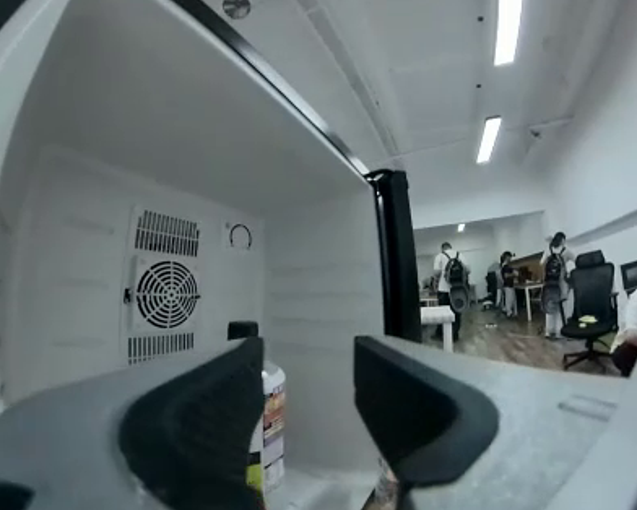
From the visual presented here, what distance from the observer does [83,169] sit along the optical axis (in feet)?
0.59

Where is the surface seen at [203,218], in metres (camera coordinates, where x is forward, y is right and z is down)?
(0.325, -0.163, -0.050)

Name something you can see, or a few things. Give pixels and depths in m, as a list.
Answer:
- bottle (270, 414): 0.212 m

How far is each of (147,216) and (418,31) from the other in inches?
115.76

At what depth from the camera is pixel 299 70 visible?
2481mm

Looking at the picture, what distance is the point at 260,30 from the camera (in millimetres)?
1877

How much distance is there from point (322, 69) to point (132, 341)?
10.623 feet

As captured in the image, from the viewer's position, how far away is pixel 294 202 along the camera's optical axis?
366 mm

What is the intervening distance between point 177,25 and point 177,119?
0.09 metres

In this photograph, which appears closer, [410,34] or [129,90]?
[129,90]

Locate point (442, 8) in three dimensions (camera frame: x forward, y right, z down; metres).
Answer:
(1.480, 1.219, -2.256)

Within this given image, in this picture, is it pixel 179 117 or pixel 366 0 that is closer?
pixel 179 117

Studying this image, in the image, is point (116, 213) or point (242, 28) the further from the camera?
point (242, 28)

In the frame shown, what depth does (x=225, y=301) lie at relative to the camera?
0.35 m

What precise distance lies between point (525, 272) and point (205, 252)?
19.883ft

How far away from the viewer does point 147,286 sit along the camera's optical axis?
0.25m

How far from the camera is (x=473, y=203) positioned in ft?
14.41

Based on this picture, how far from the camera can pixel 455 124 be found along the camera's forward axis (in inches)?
126.43
